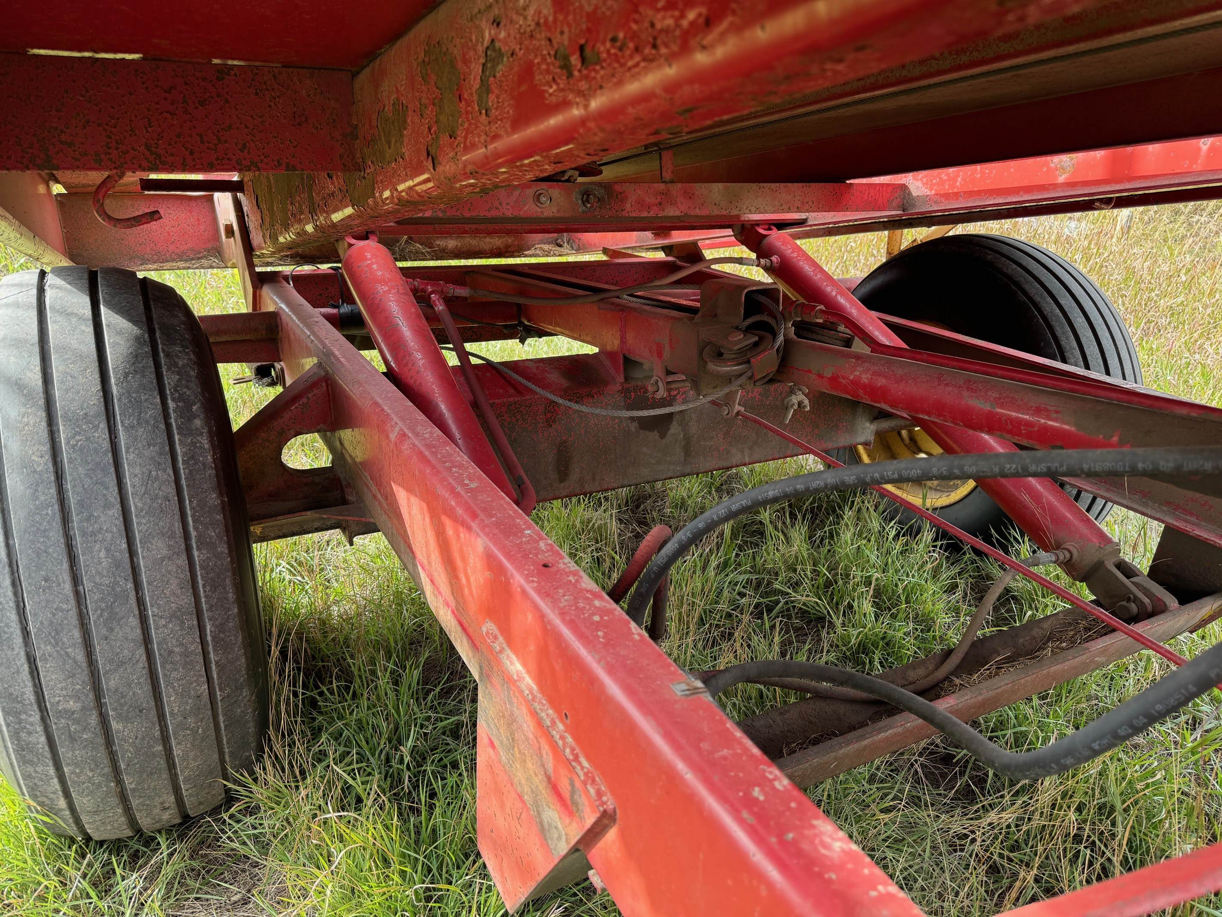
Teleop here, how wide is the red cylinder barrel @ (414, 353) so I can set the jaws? about 0.3 ft
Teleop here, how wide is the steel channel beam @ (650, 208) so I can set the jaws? about 0.3 ft
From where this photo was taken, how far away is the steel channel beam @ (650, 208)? about 6.3 ft
